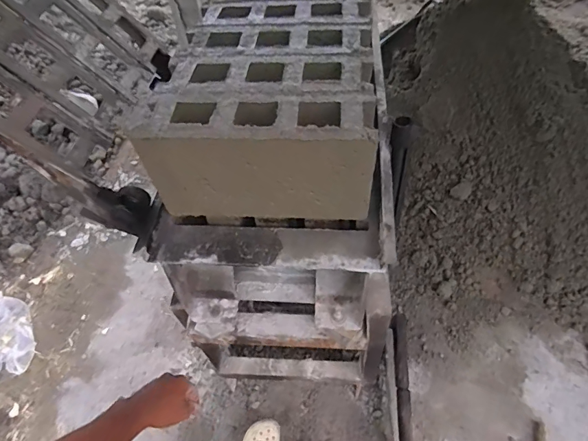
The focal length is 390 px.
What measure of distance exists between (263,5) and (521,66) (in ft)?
4.015

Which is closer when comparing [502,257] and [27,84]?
[27,84]

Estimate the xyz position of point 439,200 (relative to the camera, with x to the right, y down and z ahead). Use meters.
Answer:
(0.611, -0.085, 1.658)

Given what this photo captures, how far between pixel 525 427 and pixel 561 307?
1.560 ft

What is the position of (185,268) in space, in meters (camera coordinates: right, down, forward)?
(-0.240, 0.105, 0.867)

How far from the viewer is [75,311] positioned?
161.4cm

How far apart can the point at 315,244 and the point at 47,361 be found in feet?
4.283

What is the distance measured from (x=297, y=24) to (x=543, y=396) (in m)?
1.366

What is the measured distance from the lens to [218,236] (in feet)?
2.589

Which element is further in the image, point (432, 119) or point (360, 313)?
point (432, 119)

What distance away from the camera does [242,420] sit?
129.2 cm

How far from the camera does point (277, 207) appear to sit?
29.85 inches

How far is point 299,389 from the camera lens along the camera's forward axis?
1333 mm

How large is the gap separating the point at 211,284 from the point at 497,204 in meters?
1.223

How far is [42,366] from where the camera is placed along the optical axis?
1.476 metres

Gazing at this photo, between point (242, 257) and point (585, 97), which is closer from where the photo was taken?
point (242, 257)

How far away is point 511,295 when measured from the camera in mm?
1498

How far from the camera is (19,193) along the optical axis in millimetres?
2013

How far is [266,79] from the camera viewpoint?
0.721 m

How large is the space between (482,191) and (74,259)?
1.804 metres

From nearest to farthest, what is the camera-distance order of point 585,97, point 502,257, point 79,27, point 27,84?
point 27,84
point 79,27
point 502,257
point 585,97

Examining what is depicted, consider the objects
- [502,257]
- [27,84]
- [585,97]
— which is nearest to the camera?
[27,84]

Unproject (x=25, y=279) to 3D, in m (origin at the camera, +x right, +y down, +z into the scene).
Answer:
(-1.198, 0.262, 1.761)
